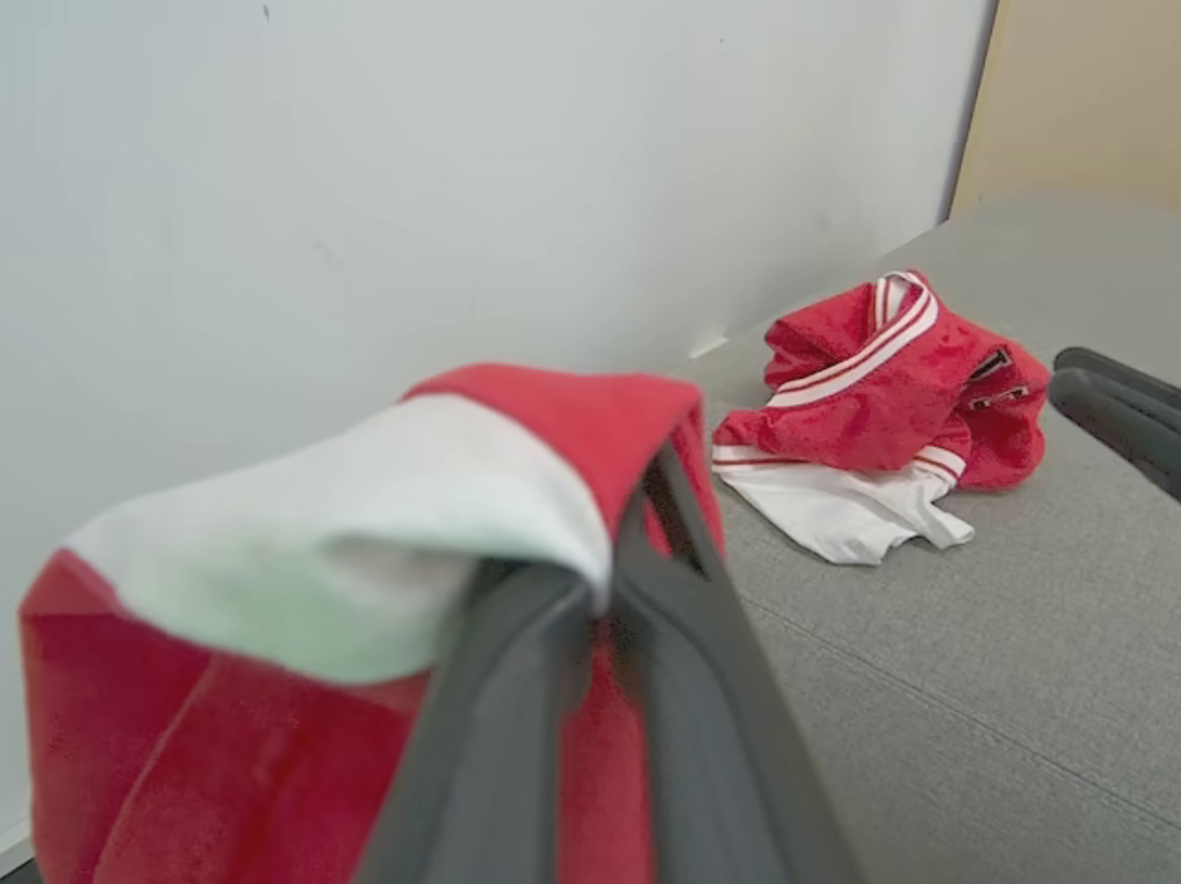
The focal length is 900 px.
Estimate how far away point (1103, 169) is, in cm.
147.6
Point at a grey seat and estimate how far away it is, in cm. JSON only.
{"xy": [1134, 824], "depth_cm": 39.9}
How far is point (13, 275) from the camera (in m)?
0.52
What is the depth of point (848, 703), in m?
0.47
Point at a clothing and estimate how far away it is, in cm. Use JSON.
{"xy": [898, 421], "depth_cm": 52.0}
